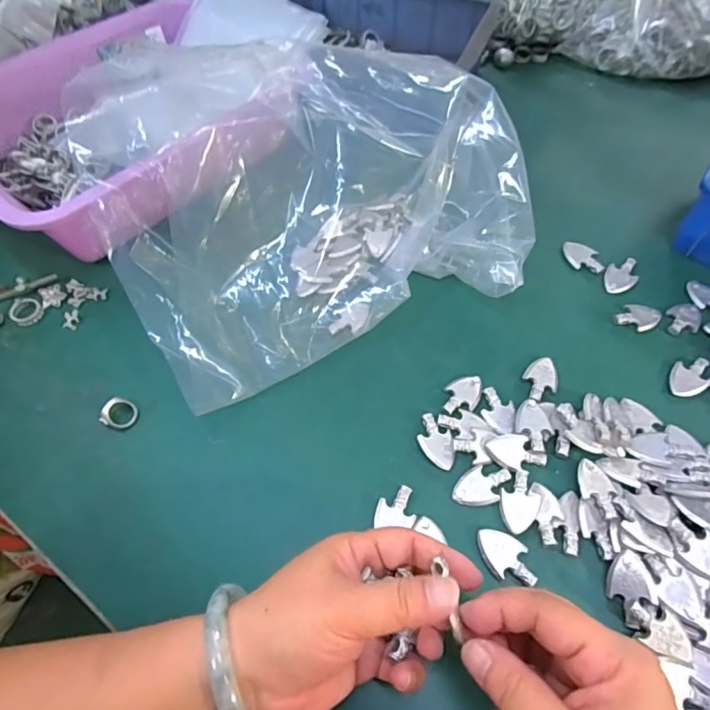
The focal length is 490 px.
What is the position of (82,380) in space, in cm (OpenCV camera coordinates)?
(-20.4, 1.9, 36.8)

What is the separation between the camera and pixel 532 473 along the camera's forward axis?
13.01 inches

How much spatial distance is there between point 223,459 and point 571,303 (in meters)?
0.301

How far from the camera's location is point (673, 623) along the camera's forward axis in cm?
27.1

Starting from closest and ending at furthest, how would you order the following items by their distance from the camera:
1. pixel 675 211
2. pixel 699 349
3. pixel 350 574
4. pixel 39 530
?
pixel 350 574 < pixel 39 530 < pixel 699 349 < pixel 675 211

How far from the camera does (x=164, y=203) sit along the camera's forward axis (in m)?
0.382

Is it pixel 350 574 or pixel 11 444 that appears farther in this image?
pixel 11 444

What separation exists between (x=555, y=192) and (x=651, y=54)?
0.242 metres

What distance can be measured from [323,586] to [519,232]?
31.6cm

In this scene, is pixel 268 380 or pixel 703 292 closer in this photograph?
pixel 268 380

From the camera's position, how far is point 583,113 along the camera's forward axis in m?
0.554

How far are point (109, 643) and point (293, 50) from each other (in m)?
0.470

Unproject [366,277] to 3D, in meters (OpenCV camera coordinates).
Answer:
(0.010, -0.066, 0.417)

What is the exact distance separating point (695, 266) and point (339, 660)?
0.424 metres

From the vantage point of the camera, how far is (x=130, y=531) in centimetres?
31.4

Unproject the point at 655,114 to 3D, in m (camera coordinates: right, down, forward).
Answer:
(0.336, -0.269, 0.548)

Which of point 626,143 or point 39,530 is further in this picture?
point 626,143

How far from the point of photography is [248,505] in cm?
32.4

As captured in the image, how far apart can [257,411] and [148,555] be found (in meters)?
0.113

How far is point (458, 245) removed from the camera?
1.319ft

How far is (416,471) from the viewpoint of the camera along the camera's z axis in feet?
1.085

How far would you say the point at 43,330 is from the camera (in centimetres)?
39.3

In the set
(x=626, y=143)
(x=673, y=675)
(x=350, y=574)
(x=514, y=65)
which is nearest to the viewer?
(x=350, y=574)
